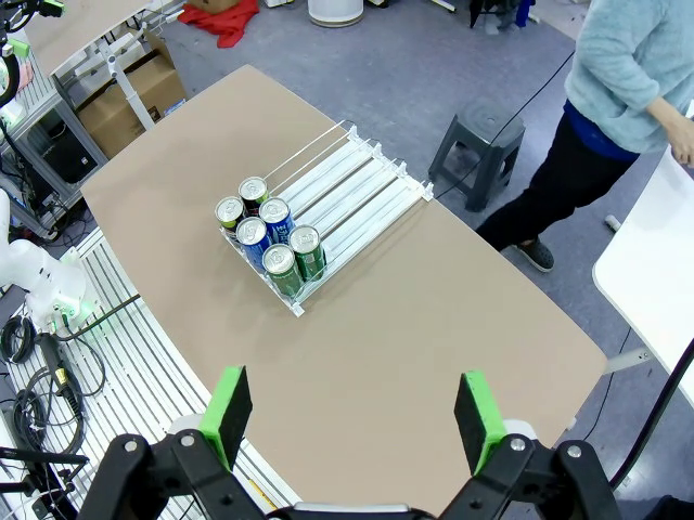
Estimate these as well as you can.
camera proximity pixel (390, 343) vs pixel (628, 337): pixel (390, 343)
distance camera to pixel (307, 89): 214.3 cm
pixel (516, 186) compared to pixel (440, 296), nearer: pixel (440, 296)
nearer item, pixel (382, 334) vs pixel (305, 184): pixel (382, 334)
dist pixel (307, 89) to pixel (440, 296): 186.2 cm
